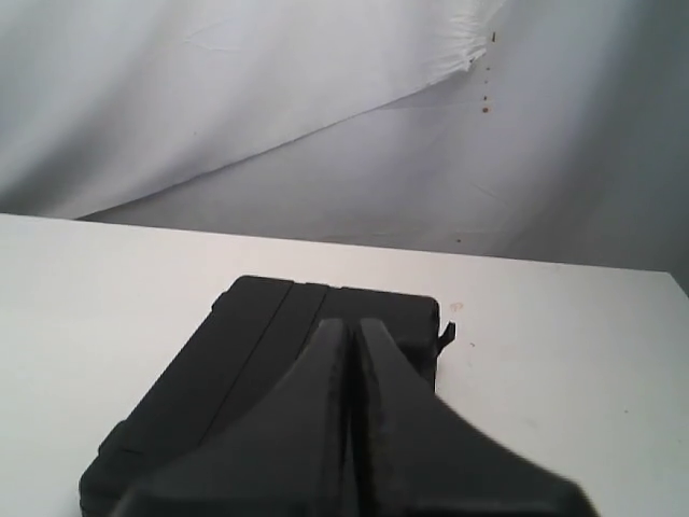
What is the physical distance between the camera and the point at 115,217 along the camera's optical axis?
1107mm

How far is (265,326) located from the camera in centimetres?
48.8

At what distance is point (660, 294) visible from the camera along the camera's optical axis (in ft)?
2.13

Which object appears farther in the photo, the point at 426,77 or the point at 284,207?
the point at 284,207

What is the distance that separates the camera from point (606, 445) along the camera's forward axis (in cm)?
43.9

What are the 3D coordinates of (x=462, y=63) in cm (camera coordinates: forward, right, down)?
(86.5, 19.2, -28.2)

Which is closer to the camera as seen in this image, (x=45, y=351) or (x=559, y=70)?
(x=45, y=351)

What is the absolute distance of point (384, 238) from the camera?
1.05 m

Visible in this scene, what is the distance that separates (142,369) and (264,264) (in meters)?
0.23

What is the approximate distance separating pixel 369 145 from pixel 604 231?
0.46 metres

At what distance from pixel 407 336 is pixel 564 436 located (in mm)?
151

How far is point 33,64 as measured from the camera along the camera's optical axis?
0.98 meters

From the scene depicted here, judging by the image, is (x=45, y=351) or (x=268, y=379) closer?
(x=268, y=379)

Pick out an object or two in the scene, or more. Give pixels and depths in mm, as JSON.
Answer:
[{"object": "case", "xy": [248, 366], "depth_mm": 439}]

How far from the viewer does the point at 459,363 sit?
0.53m

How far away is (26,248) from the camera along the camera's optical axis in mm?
721

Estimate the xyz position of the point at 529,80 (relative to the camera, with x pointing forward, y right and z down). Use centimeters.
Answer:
(88.9, 30.8, -26.0)

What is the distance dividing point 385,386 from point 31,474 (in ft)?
1.39
